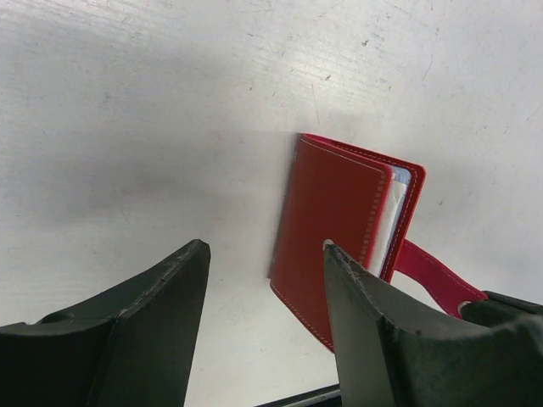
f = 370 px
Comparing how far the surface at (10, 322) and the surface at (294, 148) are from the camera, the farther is the surface at (294, 148).
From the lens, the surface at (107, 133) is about 173 mm away.
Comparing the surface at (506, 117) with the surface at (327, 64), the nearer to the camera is the surface at (327, 64).
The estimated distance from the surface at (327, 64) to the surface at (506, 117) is 219 mm.
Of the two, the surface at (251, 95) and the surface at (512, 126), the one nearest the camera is the surface at (251, 95).
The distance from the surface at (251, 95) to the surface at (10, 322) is 169 mm.
